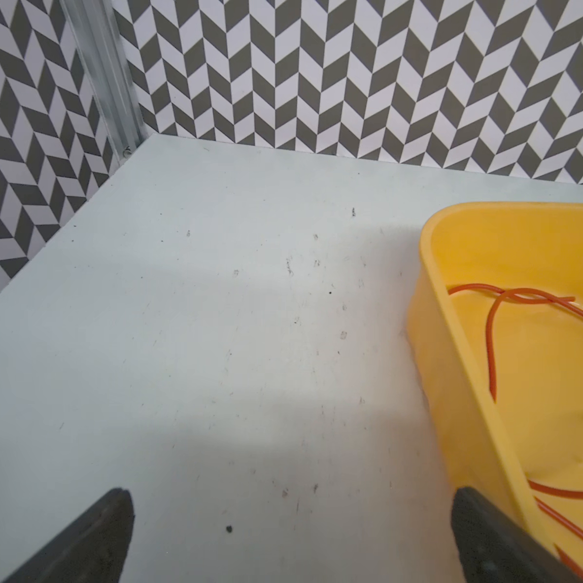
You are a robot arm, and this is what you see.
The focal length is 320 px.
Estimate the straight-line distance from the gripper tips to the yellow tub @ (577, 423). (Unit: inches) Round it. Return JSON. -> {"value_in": 8}
